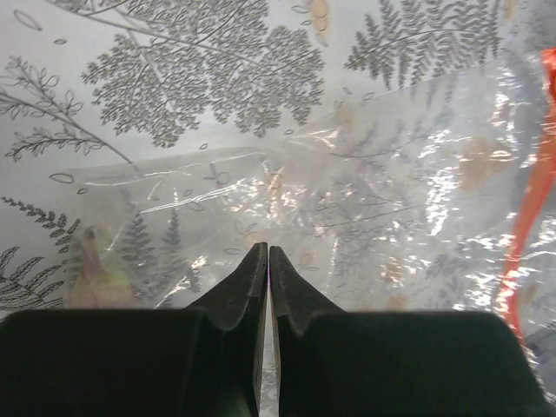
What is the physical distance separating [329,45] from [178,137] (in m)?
0.101

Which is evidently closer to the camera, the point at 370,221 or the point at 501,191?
the point at 370,221

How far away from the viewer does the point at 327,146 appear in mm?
207

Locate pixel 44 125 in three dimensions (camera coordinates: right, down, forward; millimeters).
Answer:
(-91, -35, 135)

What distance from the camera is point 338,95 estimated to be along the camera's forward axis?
0.202m

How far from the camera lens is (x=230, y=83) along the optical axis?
168mm

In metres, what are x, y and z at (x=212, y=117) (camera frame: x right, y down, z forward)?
(-0.029, -0.046, 0.168)

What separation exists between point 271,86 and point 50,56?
0.099 meters

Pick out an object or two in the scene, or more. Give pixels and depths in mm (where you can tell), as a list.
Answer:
- zip strip (519, 233)
- bag (373, 200): 238 mm

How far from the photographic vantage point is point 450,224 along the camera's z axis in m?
0.294

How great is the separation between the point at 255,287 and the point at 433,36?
225mm

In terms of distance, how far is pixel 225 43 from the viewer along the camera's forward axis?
162 millimetres

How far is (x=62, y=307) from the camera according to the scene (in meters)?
0.155

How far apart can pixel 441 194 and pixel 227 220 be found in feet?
0.615

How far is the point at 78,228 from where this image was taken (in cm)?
15.0

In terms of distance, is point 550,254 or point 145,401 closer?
point 145,401

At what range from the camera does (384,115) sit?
22.4 centimetres

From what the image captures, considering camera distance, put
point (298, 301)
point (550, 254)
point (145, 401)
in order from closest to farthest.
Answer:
point (145, 401), point (298, 301), point (550, 254)
